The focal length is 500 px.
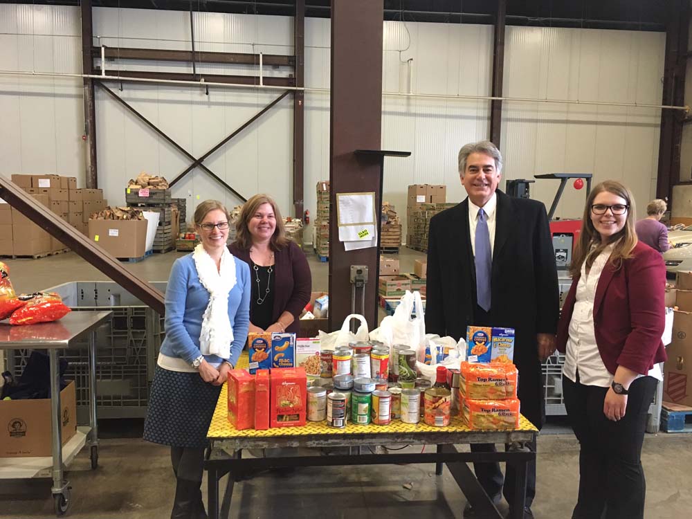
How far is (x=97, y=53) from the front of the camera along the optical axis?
1073cm

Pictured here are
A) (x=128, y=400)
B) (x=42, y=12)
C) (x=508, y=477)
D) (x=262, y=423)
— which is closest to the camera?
(x=262, y=423)

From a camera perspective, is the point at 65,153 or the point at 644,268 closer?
the point at 644,268

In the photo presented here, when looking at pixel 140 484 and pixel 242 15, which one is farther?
pixel 242 15

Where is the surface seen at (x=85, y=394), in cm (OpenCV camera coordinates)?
(-167, 87, 323)

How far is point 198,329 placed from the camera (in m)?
2.06

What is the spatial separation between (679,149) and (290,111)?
9.29 meters

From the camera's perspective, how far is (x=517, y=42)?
38.5ft

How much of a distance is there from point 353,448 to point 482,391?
1.27m

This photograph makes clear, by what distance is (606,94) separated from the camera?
39.5ft

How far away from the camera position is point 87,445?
3.05 m

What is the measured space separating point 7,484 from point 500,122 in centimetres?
1150

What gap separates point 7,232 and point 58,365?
7706 mm

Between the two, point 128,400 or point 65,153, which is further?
point 65,153

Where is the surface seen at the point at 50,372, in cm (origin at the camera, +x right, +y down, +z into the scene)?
(-149, 57, 253)

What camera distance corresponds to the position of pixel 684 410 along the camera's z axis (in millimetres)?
3438

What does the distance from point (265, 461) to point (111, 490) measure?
1.49m

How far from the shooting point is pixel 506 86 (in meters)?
11.8

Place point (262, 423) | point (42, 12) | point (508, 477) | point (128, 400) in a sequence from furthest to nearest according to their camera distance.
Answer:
1. point (42, 12)
2. point (128, 400)
3. point (508, 477)
4. point (262, 423)

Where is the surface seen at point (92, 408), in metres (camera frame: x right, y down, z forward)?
(-1.44, 0.84, 2.85)

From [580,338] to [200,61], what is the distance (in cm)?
1086

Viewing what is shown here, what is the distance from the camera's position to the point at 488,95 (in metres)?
11.8

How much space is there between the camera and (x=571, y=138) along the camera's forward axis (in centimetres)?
1208
